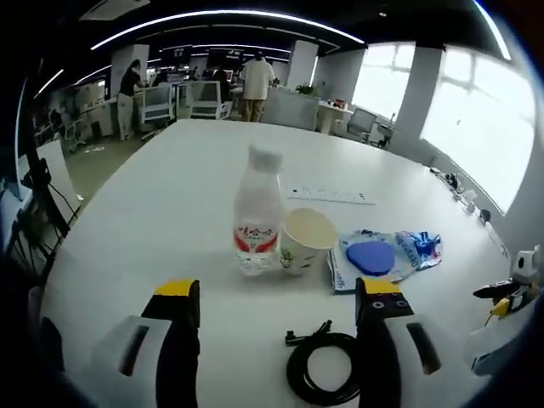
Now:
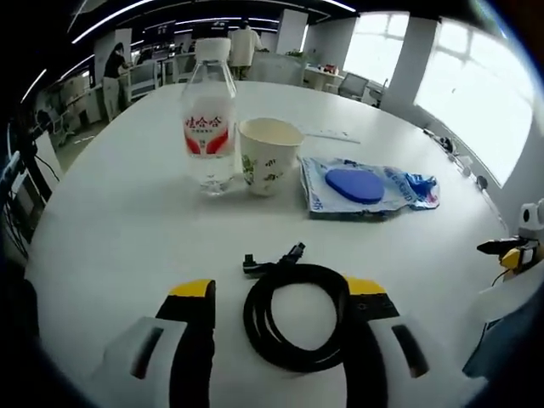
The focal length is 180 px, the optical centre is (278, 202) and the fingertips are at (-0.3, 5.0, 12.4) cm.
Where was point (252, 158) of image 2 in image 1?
[293, 253]
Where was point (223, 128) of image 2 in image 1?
[274, 235]
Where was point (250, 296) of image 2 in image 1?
[291, 359]
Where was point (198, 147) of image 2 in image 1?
[248, 247]
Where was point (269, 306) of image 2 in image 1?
[306, 366]
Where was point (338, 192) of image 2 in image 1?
[357, 267]
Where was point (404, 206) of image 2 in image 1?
[410, 273]
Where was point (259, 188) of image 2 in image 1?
[294, 270]
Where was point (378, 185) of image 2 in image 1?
[390, 254]
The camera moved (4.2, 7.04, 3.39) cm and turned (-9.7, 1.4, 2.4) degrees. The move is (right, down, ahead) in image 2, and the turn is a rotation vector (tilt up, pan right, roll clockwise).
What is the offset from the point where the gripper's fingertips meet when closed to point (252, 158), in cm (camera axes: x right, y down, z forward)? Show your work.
In image 1: (293, 253)
Lens distortion: small
Corrected for the turn = (293, 253) rotated by (9.7, -1.4, -2.4) degrees = (290, 221)
Disparity in y = 221 - 158 = 63 px
Pixels from centre = 221 - 202 = 19 px
Depth = (focal length * move down - pixels from centre * move ahead) / disparity = (180 * 7.04 - 19 * 3.39) / 63 = (1267.2 - 64.41) / 63 = 1202.79 / 63 = 19.1 cm
Right of the camera = (x - centre x) * depth / focal length = (252 - 278) * 19.1 / 180 = -2.8 cm
Down from the camera = (y - centre y) * depth / focal length = (158 - 202) * 19.1 / 180 = -4.7 cm
Offset = (right, down, depth) - fingertips = (-2.8, -4.7, 19.1) - (-0.3, 5.0, 12.4) = (-2.5, -9.7, 6.7) cm
Between the fingers? no
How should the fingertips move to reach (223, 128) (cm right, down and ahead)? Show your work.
In image 1: (274, 235)
Lens distortion: too large to triangulate
Estimated depth: about 15.0 cm
Right of the camera: about -5.0 cm
Down from the camera: about -6.7 cm
Offset = (right, down, depth) - fingertips = (-5.0, -6.7, 15.0) - (-0.3, 5.0, 12.4) = (-4.7, -11.7, 2.6) cm
Between the fingers? no
